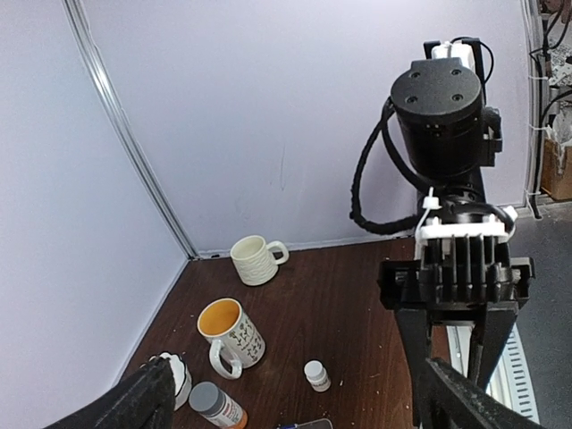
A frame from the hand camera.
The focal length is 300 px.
Measured from the camera, point x=401, y=402 is 38.8 centimeters away.
Measured from the camera, point x=466, y=293 is 8.7 centimeters away.
Measured from the camera, point x=194, y=229 is 91.9 centimeters away.
